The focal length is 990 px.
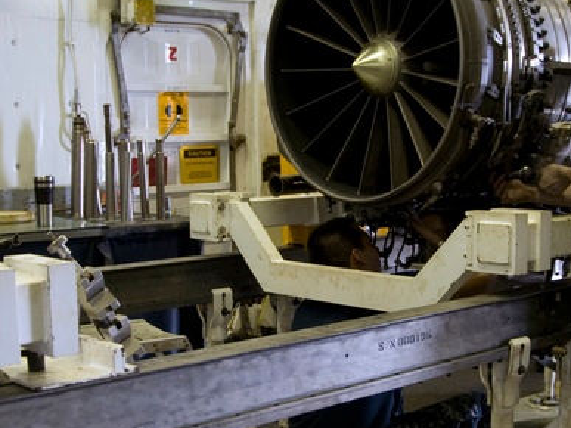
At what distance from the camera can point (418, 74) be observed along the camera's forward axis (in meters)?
2.58

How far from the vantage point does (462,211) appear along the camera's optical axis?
2.80m

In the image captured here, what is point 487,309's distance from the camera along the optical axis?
7.52 ft

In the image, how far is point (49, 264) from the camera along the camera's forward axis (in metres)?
1.49

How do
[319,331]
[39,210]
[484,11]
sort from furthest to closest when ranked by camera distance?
[39,210]
[484,11]
[319,331]

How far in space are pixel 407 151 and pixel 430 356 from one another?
70cm

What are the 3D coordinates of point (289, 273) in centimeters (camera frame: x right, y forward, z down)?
(1, 269, 16)

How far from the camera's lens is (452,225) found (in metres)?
2.80

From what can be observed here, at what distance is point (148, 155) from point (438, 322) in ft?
11.1

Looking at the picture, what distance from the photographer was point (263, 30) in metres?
5.78

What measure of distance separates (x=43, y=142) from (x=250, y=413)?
3.50 m

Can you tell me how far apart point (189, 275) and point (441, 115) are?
863 millimetres

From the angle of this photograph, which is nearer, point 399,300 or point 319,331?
point 319,331

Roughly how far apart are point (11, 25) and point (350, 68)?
8.54ft

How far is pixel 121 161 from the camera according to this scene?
15.4 feet

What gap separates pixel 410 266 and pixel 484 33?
42.2 inches

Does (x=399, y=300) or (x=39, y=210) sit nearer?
(x=399, y=300)

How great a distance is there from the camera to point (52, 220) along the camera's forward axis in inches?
178

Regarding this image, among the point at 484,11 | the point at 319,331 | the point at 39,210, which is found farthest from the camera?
the point at 39,210

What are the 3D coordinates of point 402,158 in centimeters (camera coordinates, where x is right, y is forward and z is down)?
(31, 266, -14)

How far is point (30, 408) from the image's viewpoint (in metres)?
1.48

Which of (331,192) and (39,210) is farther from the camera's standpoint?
(39,210)

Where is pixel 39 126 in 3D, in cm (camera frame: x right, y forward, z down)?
(-121, 497, -43)
